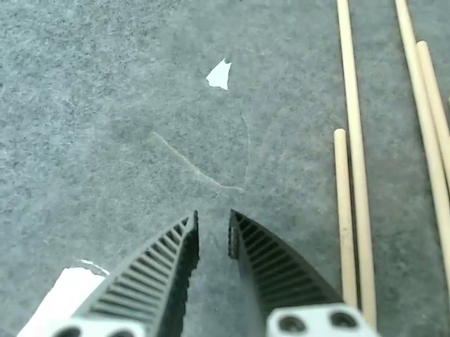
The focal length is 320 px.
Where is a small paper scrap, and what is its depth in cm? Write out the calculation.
Position in the image: (219, 73)
Endpoints: (209, 72), (228, 74)
Span in pixels = √((228 − 209)² + (74 − 72)²) = 19 px
True span ≈ 1.1 cm
Depth = focal length × true span / span in pixels = 320 × 1.1 / 19 = 18.5 cm
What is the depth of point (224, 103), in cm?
17.4
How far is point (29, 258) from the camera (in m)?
0.154
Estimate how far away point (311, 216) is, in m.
0.155
